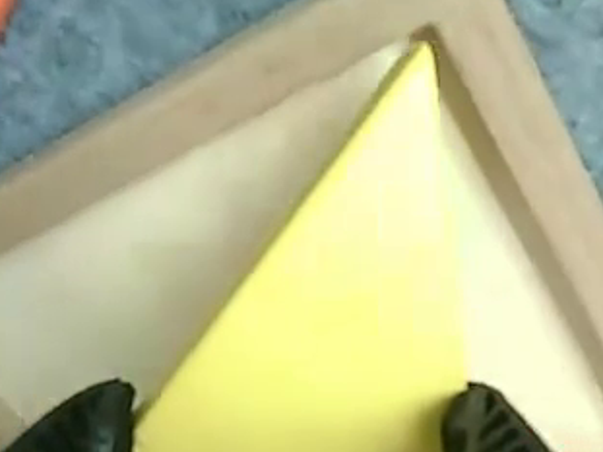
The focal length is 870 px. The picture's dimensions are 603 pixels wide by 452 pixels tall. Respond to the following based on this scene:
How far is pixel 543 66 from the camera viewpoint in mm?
130

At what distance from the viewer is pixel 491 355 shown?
152 mm

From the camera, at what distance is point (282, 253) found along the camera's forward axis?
11.5 centimetres

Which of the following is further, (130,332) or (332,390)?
(130,332)

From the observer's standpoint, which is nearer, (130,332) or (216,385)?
(216,385)

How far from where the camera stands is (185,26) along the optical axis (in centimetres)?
12.9

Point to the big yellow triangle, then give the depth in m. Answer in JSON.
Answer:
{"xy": [351, 340], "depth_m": 0.119}

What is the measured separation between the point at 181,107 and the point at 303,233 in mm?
28

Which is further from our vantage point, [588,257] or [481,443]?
[588,257]

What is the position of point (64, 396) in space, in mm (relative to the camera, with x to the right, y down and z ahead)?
(-43, 31, 159)

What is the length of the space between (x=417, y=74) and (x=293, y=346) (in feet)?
0.130

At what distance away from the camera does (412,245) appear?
0.115 m

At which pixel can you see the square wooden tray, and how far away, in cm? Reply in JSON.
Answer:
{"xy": [216, 97], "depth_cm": 12.5}

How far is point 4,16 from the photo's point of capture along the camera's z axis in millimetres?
124

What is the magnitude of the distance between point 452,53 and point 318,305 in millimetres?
39

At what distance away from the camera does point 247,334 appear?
11.7 cm

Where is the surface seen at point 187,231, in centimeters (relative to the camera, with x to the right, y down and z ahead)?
(-1.9, 0.1, 14.2)

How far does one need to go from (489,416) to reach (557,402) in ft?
0.149

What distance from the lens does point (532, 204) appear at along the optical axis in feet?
0.431
